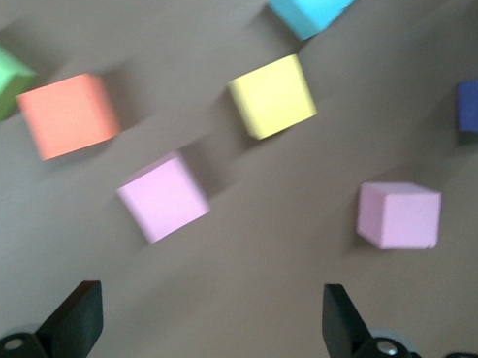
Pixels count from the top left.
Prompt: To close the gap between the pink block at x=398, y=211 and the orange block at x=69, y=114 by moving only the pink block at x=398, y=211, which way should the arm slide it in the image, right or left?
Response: left

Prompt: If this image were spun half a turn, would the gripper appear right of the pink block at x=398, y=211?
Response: yes

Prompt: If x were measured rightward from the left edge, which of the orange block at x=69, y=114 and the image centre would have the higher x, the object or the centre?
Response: the centre

